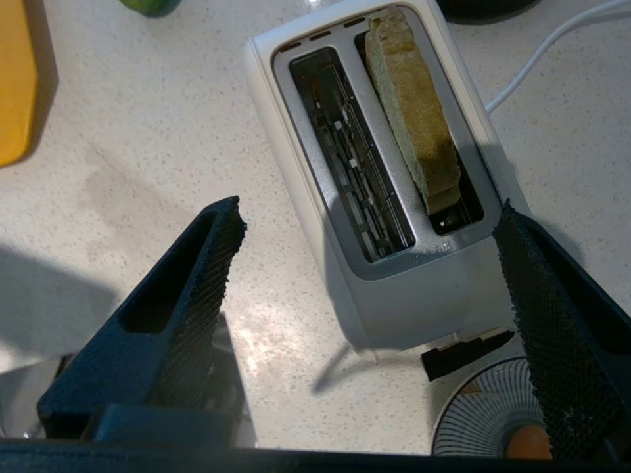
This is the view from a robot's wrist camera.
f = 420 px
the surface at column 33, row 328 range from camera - 41 centimetres
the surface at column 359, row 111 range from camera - 25 centimetres
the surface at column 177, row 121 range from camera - 42 centimetres
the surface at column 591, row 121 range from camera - 41 centimetres
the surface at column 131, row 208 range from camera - 41 centimetres
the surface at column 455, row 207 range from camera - 24 centimetres
